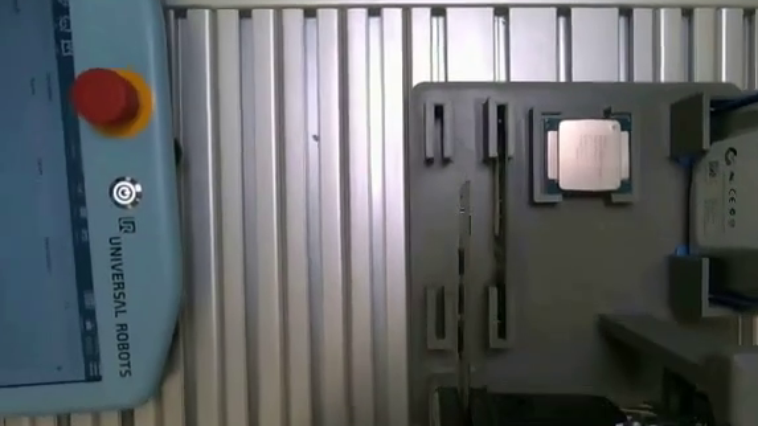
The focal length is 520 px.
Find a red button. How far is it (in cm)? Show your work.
Location: (103, 98)
Opposite edges: (105, 69), (105, 126)
Span in the image = 126 - 69 = 57 px
Physical span ~ 2.9 cm
Depth = focal length * physical span / span in the image = 520 * 2.9 / 57 = 26.5 cm
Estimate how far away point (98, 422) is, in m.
0.327
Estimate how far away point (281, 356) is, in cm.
32.7
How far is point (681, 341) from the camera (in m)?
0.234
